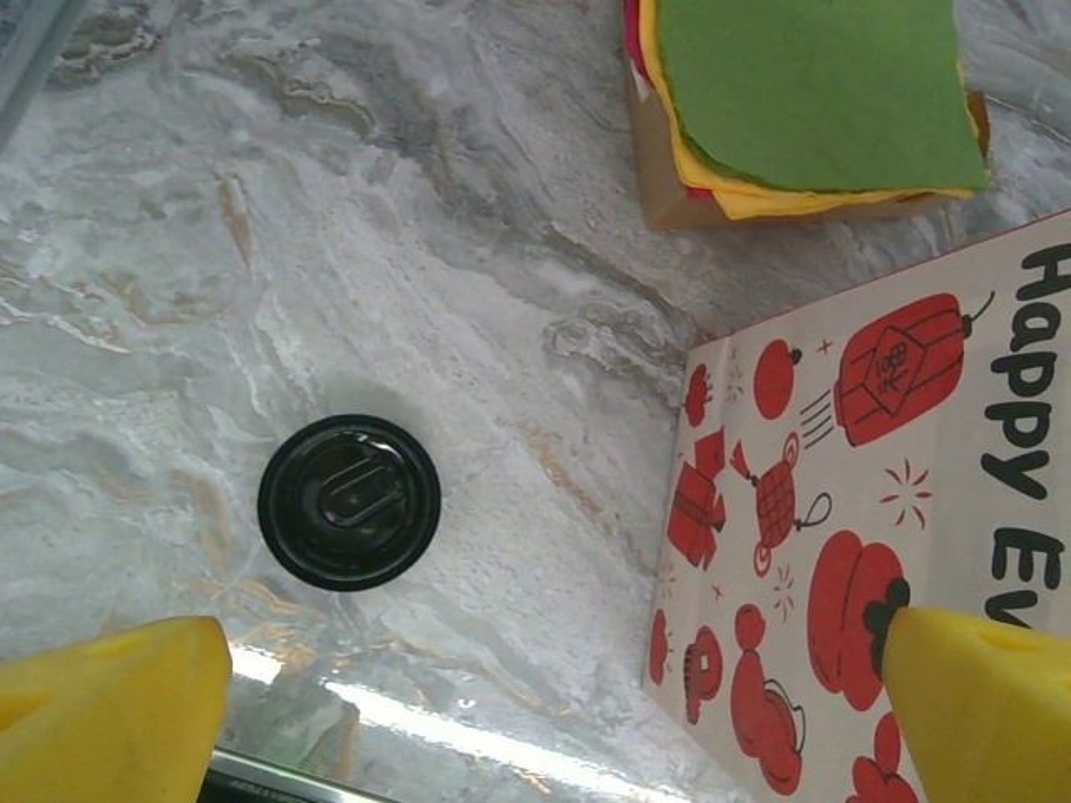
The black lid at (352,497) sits 349mm from the camera.
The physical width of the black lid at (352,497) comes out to 90mm.
